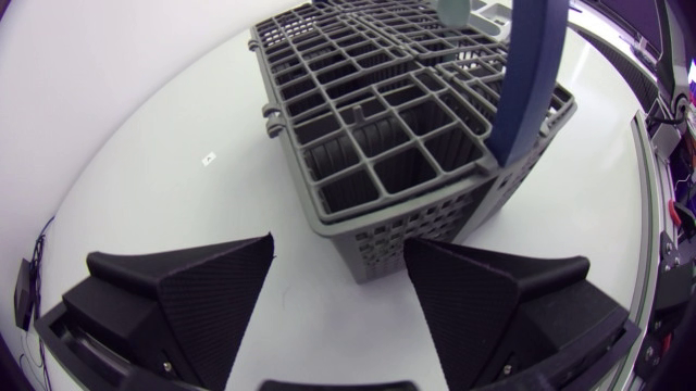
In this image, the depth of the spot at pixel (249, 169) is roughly 25 cm.
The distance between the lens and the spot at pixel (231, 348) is 6 cm.
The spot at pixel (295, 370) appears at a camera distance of 14 cm.
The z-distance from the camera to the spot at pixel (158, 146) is 31 cm.
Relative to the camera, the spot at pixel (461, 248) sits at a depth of 7 cm.
